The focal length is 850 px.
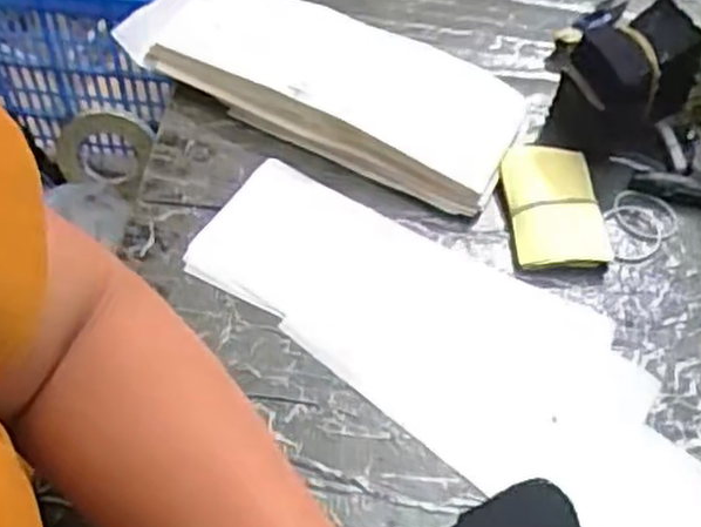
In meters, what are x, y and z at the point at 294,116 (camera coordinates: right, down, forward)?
(-0.039, -0.101, 0.585)

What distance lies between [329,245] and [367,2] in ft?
0.81

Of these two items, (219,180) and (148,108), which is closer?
(219,180)

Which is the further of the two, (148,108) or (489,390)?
(148,108)

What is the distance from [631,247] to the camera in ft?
1.86

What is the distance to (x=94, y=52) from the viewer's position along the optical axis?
1005mm

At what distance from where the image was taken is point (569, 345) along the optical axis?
0.52 m

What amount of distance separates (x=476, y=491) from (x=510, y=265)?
6.11 inches

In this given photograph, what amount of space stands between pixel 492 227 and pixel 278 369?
175 mm

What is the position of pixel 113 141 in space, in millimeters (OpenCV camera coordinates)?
(-310, -159, 1103)

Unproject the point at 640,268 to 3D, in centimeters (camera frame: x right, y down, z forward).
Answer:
(18.9, 0.3, 55.6)

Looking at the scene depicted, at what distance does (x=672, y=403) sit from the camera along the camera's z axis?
50.4 cm

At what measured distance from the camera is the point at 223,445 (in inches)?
14.00

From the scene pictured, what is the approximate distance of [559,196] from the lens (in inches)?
22.30

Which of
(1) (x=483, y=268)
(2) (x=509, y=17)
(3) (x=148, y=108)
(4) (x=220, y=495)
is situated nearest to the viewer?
(4) (x=220, y=495)

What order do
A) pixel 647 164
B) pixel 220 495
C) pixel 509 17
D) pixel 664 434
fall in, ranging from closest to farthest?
pixel 220 495 < pixel 664 434 < pixel 647 164 < pixel 509 17

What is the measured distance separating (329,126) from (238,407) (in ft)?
0.85

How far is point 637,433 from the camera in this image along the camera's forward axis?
0.49 metres

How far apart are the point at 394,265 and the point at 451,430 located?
0.12 meters

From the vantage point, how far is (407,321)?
524 mm

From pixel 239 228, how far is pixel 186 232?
0.112 feet

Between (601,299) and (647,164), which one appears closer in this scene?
(601,299)

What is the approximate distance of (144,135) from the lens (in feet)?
3.57
